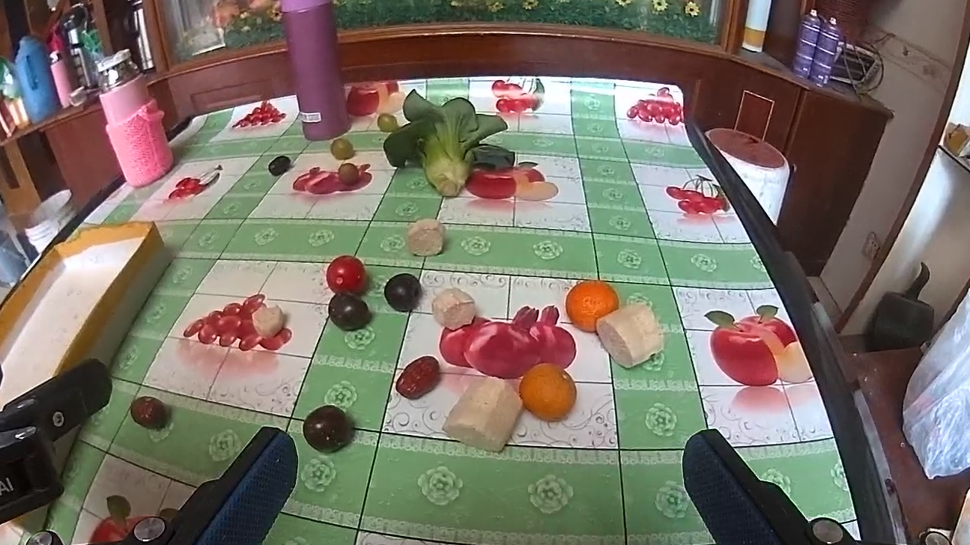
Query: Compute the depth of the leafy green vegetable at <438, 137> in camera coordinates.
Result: around 42.4 centimetres
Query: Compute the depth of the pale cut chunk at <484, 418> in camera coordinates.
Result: around 22.7 centimetres
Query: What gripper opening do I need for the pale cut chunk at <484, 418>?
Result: around 3.3 centimetres
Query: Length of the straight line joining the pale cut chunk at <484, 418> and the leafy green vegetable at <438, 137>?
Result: around 29.5 centimetres
